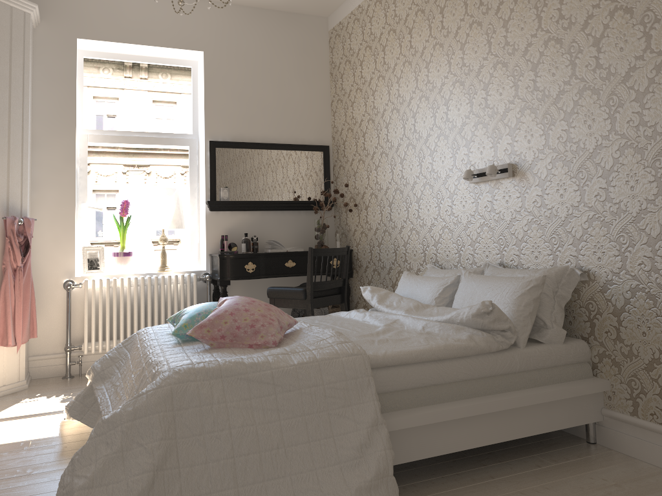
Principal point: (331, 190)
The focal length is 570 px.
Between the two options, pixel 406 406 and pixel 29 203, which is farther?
pixel 29 203

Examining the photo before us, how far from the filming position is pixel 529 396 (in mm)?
2215

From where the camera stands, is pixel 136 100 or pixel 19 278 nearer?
pixel 19 278

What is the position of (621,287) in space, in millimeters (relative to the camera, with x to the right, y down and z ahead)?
(1193, 396, 2342)

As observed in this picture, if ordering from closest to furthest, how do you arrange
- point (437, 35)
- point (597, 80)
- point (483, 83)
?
point (597, 80), point (483, 83), point (437, 35)

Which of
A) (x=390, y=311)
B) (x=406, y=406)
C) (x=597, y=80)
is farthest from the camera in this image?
(x=390, y=311)

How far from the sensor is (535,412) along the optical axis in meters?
2.27

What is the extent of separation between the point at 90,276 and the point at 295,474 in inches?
117

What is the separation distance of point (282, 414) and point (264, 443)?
104mm

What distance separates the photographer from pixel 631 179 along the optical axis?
2.30 meters

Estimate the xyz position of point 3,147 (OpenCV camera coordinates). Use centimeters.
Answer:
(-211, -28, 367)

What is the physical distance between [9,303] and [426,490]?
280cm

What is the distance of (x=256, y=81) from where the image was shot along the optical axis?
15.9 feet

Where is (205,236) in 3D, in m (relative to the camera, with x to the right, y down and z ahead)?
(-1.00, 0.36, 4.55)

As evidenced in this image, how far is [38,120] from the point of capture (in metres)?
4.14

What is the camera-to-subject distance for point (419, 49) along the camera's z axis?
3.76 m

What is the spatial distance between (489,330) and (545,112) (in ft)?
3.57

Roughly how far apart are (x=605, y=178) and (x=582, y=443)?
1138 millimetres

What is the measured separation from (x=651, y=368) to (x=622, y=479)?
0.43 metres

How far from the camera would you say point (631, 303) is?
2297mm

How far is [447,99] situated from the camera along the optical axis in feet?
11.4

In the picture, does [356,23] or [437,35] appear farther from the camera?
[356,23]

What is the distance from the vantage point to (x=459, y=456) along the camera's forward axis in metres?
2.34
